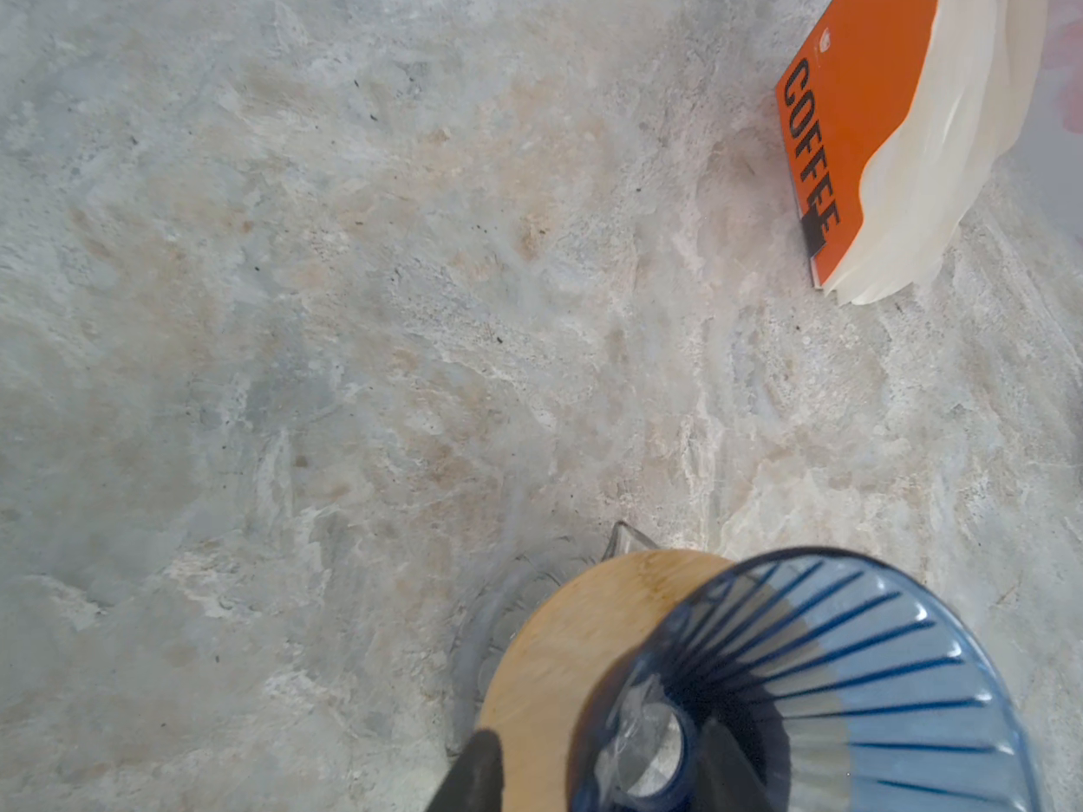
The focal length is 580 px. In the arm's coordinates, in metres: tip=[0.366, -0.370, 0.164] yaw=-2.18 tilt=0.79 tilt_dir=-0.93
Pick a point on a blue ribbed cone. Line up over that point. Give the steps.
Blue ribbed cone: at (862, 700)
Spot straight below the gripper: (593, 756)
Offset right in the picture: about 0.068 m
Offset up in the picture: about 0.002 m
Picture right, in the arm's axes = (cos(yaw), sin(yaw)) = (cos(-2.18), sin(-2.18)) = (-0.572, -0.820)
Picture up, in the arm's axes = (-sin(yaw), cos(yaw)) = (0.820, -0.572)
Move = offset right * picture right + offset up * picture up = 0.068 * (-0.572, -0.820) + 0.002 * (0.820, -0.572) = (-0.037, -0.057) m
New position = tip + move = (0.366, -0.370) + (-0.037, -0.057) = (0.329, -0.427) m
Length of the move = sqrt((-0.037)^2 + (-0.057)^2) = 0.068 m
Already lined up (within 0.02 m)? 0.068 >= 0.02, so no
